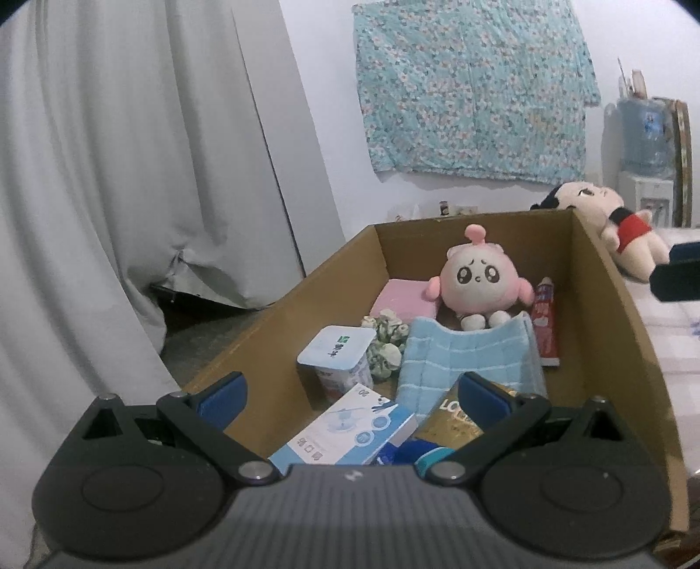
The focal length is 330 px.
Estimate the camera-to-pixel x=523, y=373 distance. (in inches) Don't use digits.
ten inches
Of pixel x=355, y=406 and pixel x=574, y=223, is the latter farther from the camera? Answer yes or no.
yes
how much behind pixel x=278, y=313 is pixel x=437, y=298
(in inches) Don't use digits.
four inches
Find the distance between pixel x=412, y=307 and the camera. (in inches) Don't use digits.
fourteen inches
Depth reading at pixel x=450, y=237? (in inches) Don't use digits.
fifteen inches
